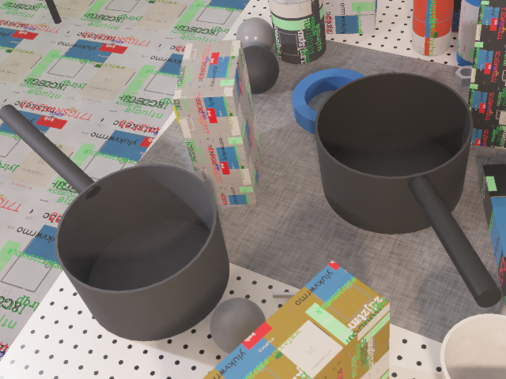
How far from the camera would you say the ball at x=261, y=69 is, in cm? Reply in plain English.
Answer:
Looks like 91.8cm.
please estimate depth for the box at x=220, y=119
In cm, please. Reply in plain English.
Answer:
I'd estimate 73.0cm.
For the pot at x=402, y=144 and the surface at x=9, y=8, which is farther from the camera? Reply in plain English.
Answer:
The surface at x=9, y=8 lies farther out.
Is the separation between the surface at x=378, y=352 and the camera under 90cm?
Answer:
Yes.
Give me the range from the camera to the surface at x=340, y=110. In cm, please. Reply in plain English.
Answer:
About 82.5cm from the camera.
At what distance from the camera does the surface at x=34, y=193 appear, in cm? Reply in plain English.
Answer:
Estimated at 202.8cm.
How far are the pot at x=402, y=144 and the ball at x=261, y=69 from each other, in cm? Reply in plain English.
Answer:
About 21.2cm, straight-line.
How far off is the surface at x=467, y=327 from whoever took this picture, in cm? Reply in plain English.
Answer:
About 56.6cm from the camera.
